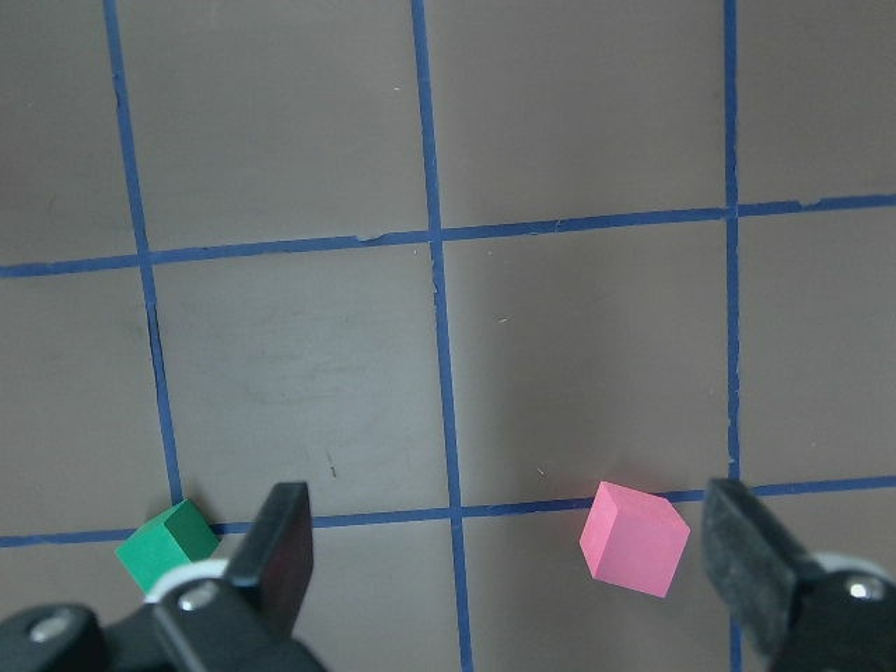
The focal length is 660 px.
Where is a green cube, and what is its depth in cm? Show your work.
Pixel: (175, 539)
Edges: (150, 520), (177, 564)
Apparent size = sqrt((177 - 150)**2 + (564 - 520)**2) = 52 px
True size ~ 4.3 cm
Distance from the camera = focal length * true size / apparent size = 660 * 4.3 / 52 = 54.6 cm
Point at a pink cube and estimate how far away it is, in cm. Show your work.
Pixel: (633, 539)
Edges: (585, 523), (681, 555)
Apparent size = sqrt((681 - 585)**2 + (555 - 523)**2) = 101 px
True size ~ 8.1 cm
Distance from the camera = focal length * true size / apparent size = 660 * 8.1 / 101 = 52.9 cm
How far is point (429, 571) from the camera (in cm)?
57.3
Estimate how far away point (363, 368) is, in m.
0.546
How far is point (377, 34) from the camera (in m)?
0.504
